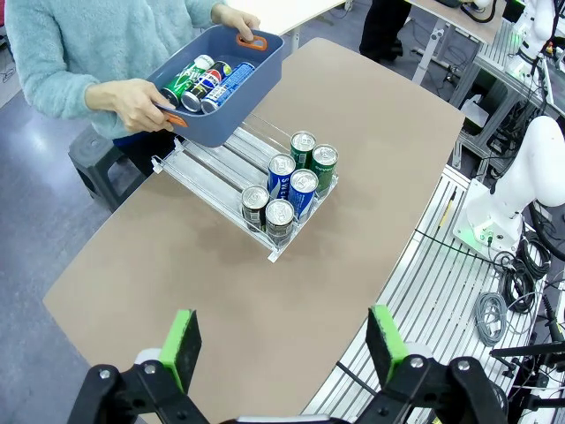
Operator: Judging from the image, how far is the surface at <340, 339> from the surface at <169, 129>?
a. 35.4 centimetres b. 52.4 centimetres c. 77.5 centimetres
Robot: b
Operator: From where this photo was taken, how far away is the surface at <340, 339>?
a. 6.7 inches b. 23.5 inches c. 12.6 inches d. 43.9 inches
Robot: b
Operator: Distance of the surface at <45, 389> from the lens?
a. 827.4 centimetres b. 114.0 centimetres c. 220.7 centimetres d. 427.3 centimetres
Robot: b
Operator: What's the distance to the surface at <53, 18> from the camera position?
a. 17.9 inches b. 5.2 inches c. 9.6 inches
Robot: a
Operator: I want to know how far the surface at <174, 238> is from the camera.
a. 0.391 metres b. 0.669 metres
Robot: b
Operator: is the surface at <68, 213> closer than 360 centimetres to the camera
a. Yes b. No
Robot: a
